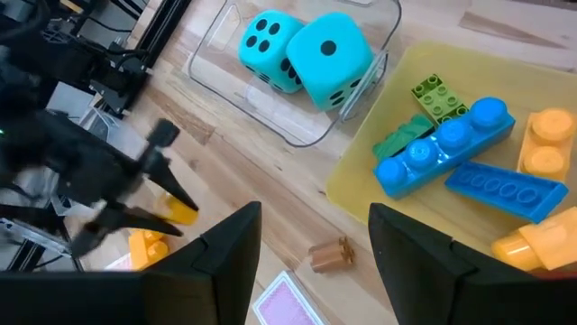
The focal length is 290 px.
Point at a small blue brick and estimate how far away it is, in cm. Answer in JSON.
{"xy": [465, 135], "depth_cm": 25.5}
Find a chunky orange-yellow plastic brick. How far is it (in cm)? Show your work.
Location: (544, 162)
Opposite edges: (541, 176), (556, 108)
Span in pixels = √((556 - 541)² + (176 - 108)²) = 70 px
Real span ≈ 5.5 cm
Depth = focal length · real span / span in pixels = 290 · 5.5 / 70 = 22.8 cm
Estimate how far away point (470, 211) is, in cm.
28.7
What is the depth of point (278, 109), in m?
0.444
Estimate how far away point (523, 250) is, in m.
0.211
